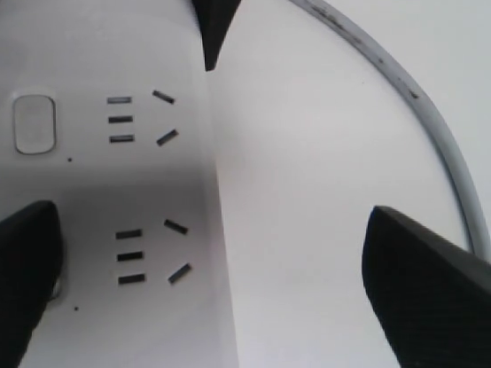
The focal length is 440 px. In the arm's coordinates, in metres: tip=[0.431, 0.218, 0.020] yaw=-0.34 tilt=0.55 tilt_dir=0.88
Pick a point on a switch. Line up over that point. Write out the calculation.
Switch: pixel (35, 110)
Going straight down, the gripper lands at: (208, 257)
Error right in the image ≈ -0.049 m
Error up in the image ≈ 0.040 m
Image right, in the arm's axes = (cos(yaw), sin(yaw)) = (cos(-0.34), sin(-0.34)) = (0.943, -0.333)
Image up, in the arm's axes = (-sin(yaw), cos(yaw)) = (0.333, 0.943)
Move = error right × image right + error up × image up = -0.049 × (0.943, -0.333) + 0.040 × (0.333, 0.943) = (-0.033, 0.054) m
Target = tip + move = (0.431, 0.218) + (-0.033, 0.054) = (0.398, 0.272) m
Length of the move = √((-0.033)² + 0.054²) = 0.063 m
Already lined up (within 0.02 m)? 0.063 ≥ 0.02, so no
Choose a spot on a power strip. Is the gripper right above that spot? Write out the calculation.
Power strip: pixel (94, 110)
Going straight down, the gripper lands at: (208, 257)
Error right in the image ≈ -0.033 m
Error up in the image ≈ 0.040 m
Image right, in the arm's axes = (cos(yaw), sin(yaw)) = (cos(-0.34), sin(-0.34)) = (0.943, -0.333)
Image up, in the arm's axes = (-sin(yaw), cos(yaw)) = (0.333, 0.943)
Move = error right × image right + error up × image up = -0.033 × (0.943, -0.333) + 0.040 × (0.333, 0.943) = (-0.018, 0.049) m
Target = tip + move = (0.431, 0.218) + (-0.018, 0.049) = (0.413, 0.267) m
Length of the move = √((-0.018)² + 0.049²) = 0.052 m
Lined up (within 0.02 m)? 0.052 ≥ 0.02, so no
